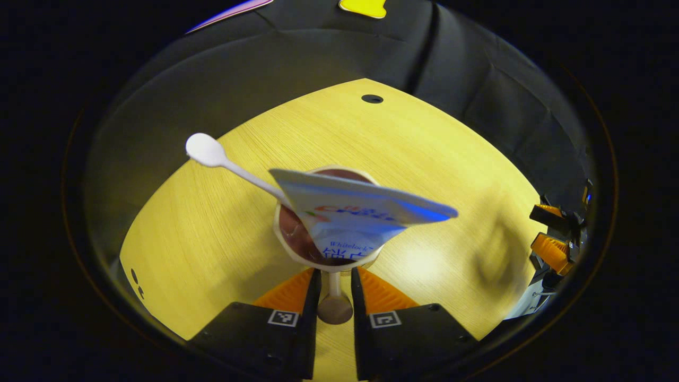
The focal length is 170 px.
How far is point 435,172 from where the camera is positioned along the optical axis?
241mm

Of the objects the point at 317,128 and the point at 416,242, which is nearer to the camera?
the point at 416,242

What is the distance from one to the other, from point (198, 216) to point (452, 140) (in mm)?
501

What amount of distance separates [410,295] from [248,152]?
35.5 centimetres

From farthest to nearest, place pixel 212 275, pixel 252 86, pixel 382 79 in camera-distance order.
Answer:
pixel 382 79
pixel 252 86
pixel 212 275

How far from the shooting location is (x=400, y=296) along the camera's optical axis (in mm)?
85

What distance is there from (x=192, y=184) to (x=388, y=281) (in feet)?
1.210

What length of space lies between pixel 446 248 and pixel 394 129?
0.820ft

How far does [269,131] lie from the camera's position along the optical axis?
29.1 centimetres

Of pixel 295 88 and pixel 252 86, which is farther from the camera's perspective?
pixel 295 88

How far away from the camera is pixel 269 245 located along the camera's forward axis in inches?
7.64

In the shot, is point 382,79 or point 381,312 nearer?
point 381,312

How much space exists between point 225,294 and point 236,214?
0.136 meters

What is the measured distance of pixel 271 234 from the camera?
0.201m

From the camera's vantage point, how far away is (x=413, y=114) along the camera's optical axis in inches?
12.56

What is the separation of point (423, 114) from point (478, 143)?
0.515 feet

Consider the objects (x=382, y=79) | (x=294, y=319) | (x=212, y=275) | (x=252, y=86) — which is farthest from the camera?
(x=382, y=79)

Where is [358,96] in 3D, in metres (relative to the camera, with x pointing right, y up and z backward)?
(0.050, 0.278, -0.355)

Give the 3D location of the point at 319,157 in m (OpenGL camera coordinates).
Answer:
(-0.029, 0.067, -0.256)

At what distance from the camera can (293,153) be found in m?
0.261

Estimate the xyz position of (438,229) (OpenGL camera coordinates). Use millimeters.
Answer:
(139, -54, -201)

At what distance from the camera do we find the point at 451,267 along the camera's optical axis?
17.4 centimetres

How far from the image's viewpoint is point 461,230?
0.197 metres
